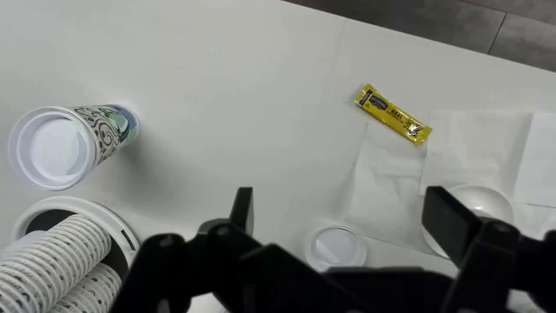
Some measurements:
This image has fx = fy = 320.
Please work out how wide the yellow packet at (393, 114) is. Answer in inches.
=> 1.0 inches wide.
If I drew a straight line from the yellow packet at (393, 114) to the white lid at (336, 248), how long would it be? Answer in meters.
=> Approximately 0.222 meters.
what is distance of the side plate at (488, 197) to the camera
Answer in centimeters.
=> Around 42.7 centimeters.
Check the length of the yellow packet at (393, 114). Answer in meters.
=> 0.109 meters.
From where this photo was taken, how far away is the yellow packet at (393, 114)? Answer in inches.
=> It's about 16.3 inches away.
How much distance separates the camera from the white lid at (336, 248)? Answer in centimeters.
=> Around 49.8 centimeters.
